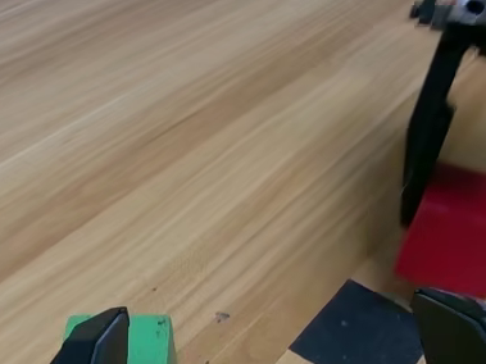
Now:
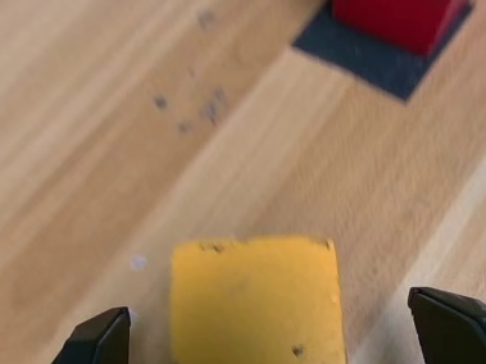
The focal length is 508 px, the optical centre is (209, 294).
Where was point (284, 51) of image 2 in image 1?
[285, 352]
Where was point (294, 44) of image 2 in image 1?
[293, 347]
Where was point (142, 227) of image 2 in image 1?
out of view
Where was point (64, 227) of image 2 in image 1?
out of view
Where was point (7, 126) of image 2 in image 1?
out of view
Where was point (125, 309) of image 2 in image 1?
on the gripper
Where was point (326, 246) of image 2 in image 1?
out of view
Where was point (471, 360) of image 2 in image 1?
on the gripper
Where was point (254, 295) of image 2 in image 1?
out of view
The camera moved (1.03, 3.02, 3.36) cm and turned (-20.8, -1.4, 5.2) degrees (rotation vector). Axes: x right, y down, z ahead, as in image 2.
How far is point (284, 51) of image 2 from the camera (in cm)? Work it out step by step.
In image 1: (285, 352)
Lens distortion: small
With the camera's turn undone = (285, 352) rotated by (20.8, 1.4, -5.2) degrees = (297, 157)
Disparity in y = 157 - 51 = 106 px
Pixels from centre = 157 - 294 = -137 px
Depth = (focal length * move down - pixels from centre * move ahead) / disparity = (508 * 3.02 - (-137) * 3.36) / 106 = (1534.16 - (-460.32)) / 106 = 1994.48 / 106 = 18.8 cm
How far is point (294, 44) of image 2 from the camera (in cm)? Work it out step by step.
In image 1: (293, 347)
Lens distortion: small
With the camera's turn undone = (293, 347) rotated by (20.8, 1.4, -5.2) degrees = (305, 151)
Disparity in y = 151 - 44 = 107 px
Pixels from centre = 151 - 294 = -143 px
Depth = (focal length * move down - pixels from centre * move ahead) / disparity = (508 * 3.02 - (-143) * 3.36) / 107 = (1534.16 - (-480.48)) / 107 = 2014.64 / 107 = 18.8 cm
